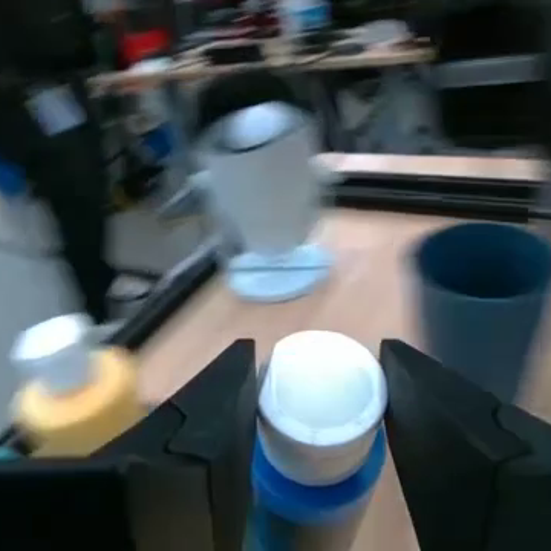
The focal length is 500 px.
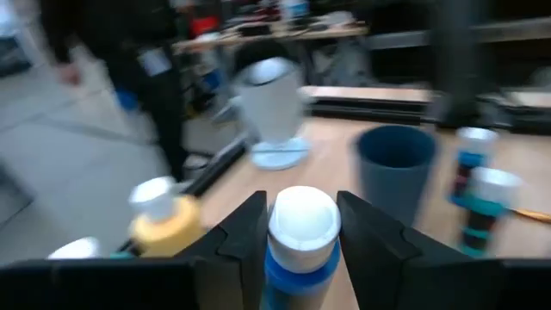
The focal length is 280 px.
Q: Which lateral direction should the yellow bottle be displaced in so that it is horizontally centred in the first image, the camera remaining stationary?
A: Right
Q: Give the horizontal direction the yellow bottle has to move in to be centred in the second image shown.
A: Right
